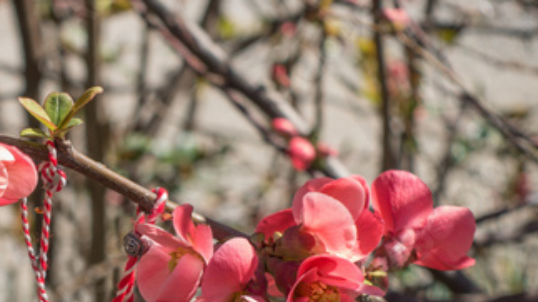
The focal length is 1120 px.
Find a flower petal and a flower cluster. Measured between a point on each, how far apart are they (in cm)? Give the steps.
Flower petal: at (447, 239), depth: about 34.6 cm
Flower cluster: at (297, 271), depth: about 32.3 cm
Offset across the image: about 5.1 cm
Depth offset = 34.6 - 32.3 = 2.3 cm
Distance = sqrt(offset across the image^2 + depth offset^2) = sqrt(5.1^2 + 2.3^2) = 5.6 cm
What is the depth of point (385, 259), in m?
0.342
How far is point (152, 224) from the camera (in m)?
0.334
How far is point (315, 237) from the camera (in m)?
0.320
